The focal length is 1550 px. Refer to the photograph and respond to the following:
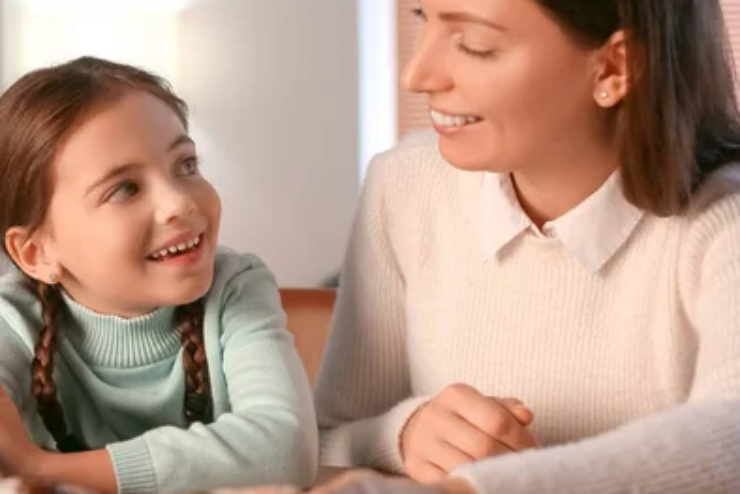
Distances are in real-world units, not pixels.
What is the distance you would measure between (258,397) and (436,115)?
11.8 inches

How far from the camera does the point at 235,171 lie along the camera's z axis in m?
5.41

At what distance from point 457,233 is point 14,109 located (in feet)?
1.53

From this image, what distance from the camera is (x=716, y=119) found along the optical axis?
1.47 meters

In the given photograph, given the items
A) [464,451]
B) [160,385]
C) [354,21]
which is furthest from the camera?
[354,21]

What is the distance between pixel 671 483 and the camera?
3.39 feet

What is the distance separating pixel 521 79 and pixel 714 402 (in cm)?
36

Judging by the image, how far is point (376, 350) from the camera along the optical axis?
166 centimetres

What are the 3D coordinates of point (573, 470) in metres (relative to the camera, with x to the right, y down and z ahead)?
(0.13, 0.14, 1.01)

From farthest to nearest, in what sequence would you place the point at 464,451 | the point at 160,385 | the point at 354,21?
the point at 354,21, the point at 160,385, the point at 464,451

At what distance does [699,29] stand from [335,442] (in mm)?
542

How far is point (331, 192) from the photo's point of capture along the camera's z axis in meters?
5.35

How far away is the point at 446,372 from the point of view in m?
1.58

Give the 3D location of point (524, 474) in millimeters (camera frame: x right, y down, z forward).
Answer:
(99, 145, 995)

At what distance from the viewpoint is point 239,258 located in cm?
154

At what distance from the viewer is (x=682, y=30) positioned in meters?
1.40

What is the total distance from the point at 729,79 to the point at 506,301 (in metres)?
0.30

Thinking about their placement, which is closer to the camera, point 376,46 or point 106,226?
point 106,226

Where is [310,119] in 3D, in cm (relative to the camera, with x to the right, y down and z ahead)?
(-20, -44, 535)

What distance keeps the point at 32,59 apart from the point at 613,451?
462cm

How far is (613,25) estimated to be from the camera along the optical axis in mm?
1376

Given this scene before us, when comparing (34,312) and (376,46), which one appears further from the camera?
(376,46)

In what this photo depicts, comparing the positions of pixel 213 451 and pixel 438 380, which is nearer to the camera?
pixel 213 451
